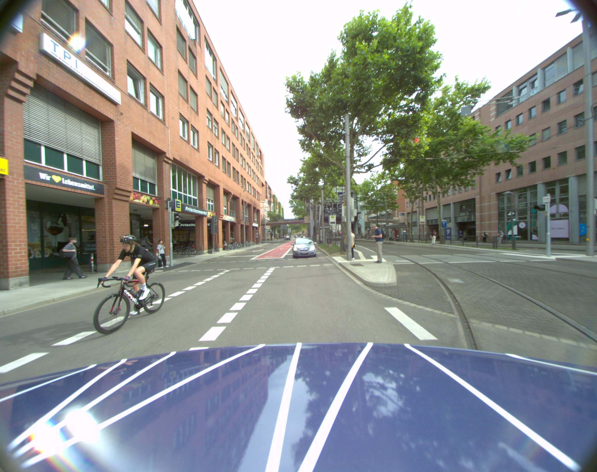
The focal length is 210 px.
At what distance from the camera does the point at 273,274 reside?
956 cm

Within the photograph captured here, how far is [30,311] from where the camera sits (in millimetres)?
5529

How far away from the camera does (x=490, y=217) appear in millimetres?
30303

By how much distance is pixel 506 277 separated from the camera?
763cm

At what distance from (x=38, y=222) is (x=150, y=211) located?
5002 millimetres

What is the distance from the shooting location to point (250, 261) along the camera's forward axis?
15.5 meters

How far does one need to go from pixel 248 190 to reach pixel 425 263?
103 feet

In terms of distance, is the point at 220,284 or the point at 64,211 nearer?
the point at 220,284

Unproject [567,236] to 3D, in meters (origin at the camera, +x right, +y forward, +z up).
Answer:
(27.65, 21.67, 0.17)

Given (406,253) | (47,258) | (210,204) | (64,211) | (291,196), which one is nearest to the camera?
(47,258)

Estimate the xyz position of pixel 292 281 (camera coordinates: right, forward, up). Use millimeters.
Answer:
(-250, 7779, -1611)

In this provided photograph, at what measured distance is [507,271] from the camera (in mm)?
8532

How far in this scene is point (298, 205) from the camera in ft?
238

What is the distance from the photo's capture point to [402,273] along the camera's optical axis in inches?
343

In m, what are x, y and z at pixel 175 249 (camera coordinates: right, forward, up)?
(-9.03, 15.20, -0.77)

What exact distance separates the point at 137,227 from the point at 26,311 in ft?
44.3

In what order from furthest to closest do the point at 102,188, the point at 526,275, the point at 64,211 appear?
the point at 64,211 > the point at 102,188 > the point at 526,275

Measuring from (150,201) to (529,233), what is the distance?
128ft

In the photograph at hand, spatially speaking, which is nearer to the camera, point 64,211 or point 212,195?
point 64,211

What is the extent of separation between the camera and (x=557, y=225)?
73.7 ft

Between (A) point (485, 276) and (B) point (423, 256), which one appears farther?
(B) point (423, 256)

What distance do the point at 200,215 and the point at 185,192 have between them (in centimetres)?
329

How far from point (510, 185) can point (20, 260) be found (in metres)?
42.4
